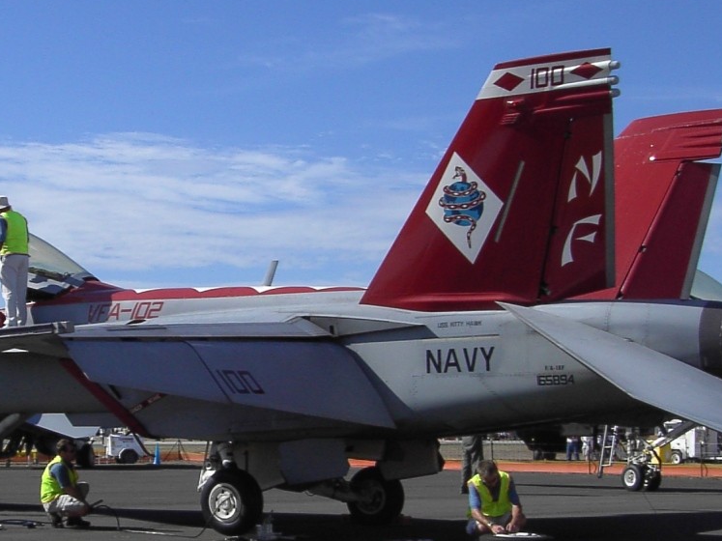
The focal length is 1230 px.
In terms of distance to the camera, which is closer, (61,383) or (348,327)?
(348,327)

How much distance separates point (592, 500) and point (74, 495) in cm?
963

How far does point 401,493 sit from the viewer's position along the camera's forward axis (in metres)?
15.6

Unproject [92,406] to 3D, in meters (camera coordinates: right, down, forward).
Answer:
(-3.37, 1.71, 15.30)

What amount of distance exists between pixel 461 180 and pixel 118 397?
4.57m

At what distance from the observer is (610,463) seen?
124 ft

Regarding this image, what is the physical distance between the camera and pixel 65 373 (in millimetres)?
15050

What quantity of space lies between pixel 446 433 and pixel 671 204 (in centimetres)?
384

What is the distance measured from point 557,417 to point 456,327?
1.24 meters

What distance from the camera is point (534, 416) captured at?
11420 mm

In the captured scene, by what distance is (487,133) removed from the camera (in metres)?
11.7

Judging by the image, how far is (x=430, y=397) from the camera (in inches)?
464

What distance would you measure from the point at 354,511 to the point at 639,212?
5144 mm

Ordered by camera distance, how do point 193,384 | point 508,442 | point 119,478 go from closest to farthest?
point 193,384, point 119,478, point 508,442

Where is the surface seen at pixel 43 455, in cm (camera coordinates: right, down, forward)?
(-993, 581, 3813)

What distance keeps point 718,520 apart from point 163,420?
25.7 feet

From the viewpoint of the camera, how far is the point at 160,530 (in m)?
14.4

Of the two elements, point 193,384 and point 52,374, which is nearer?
point 193,384

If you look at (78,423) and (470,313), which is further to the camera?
(78,423)

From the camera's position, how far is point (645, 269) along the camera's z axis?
44.6 ft

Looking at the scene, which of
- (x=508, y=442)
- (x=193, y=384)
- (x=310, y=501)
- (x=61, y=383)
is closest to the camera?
(x=193, y=384)

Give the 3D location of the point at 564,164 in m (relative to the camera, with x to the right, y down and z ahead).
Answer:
(1.88, -0.98, 11.53)

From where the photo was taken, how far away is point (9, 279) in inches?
582
